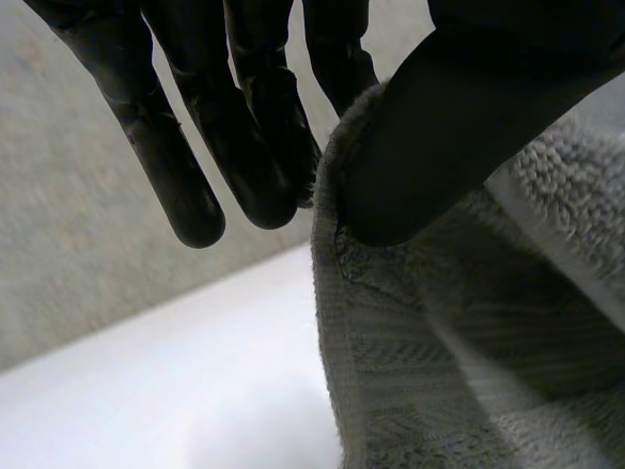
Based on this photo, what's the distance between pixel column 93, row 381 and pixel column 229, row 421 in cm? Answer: 24.4
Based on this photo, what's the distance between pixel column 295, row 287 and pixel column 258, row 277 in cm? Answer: 11.6
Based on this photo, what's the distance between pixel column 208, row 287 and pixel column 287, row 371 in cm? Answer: 35.1
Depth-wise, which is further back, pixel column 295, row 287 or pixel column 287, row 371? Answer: pixel column 295, row 287
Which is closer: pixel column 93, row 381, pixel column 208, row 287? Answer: pixel column 93, row 381
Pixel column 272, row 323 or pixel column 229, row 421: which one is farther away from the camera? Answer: pixel column 272, row 323
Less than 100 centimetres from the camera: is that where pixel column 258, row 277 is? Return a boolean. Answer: true
